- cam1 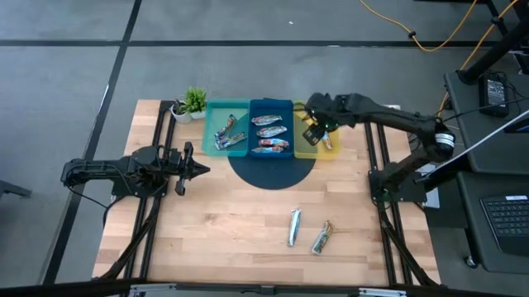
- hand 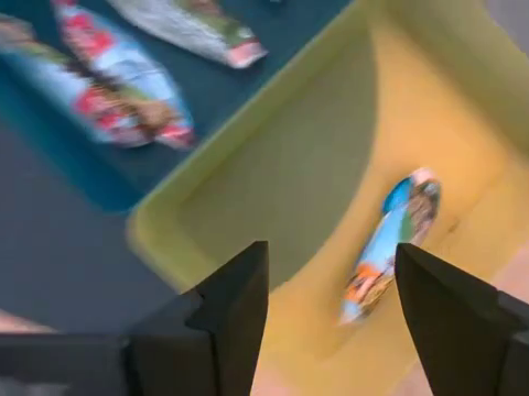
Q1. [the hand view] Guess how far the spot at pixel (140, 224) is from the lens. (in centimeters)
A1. 21.5

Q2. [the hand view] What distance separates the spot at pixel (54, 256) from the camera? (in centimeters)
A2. 28.2

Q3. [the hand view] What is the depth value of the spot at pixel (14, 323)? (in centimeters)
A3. 28.0

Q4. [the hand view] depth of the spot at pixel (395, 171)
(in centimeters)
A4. 28.8

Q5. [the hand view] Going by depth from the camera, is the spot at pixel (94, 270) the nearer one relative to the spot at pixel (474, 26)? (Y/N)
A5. N

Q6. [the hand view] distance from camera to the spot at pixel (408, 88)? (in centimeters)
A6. 29.0

